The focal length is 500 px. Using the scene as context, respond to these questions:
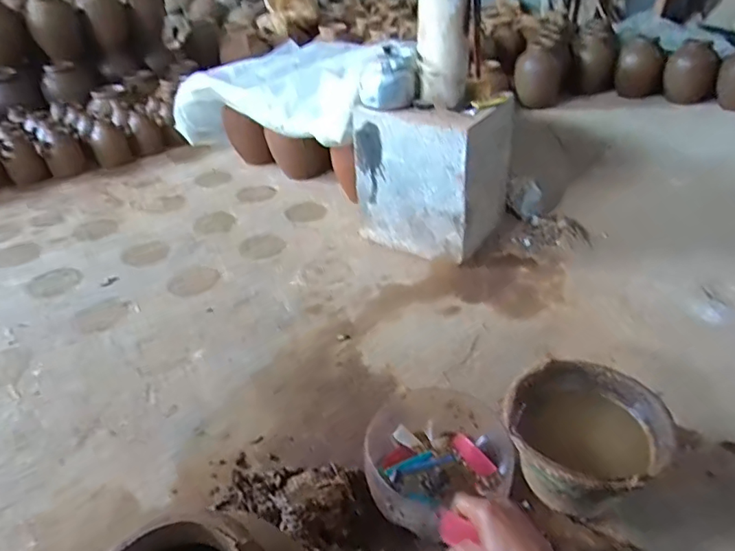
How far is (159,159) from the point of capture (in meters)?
2.22

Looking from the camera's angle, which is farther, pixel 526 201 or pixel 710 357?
pixel 526 201

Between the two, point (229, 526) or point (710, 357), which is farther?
point (710, 357)

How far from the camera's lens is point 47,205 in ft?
5.98

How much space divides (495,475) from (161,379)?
0.74m

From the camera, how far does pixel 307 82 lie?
6.026ft

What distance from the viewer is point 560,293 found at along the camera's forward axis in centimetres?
133.1

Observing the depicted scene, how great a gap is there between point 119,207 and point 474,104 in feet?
4.24

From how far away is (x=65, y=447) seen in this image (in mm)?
964

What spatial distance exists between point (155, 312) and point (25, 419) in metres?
0.37

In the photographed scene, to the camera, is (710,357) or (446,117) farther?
(446,117)

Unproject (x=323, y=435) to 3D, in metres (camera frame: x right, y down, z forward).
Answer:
(-0.085, 0.312, 0.967)

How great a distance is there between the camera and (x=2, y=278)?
4.769 feet

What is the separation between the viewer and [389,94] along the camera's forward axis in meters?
1.34

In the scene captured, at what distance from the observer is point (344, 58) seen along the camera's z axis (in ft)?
5.98

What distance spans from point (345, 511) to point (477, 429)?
0.930ft

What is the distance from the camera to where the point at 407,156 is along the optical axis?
54.78 inches

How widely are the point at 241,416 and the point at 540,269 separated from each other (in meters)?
0.92

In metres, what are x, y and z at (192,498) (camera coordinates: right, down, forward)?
(-0.310, 0.395, 0.882)

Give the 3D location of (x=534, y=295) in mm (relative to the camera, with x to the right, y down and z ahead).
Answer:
(450, 55, 1343)

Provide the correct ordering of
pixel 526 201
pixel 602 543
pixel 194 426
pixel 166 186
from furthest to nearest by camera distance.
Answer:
pixel 166 186, pixel 526 201, pixel 194 426, pixel 602 543

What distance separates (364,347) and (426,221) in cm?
44.9

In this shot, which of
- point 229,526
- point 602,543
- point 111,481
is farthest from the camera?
point 111,481
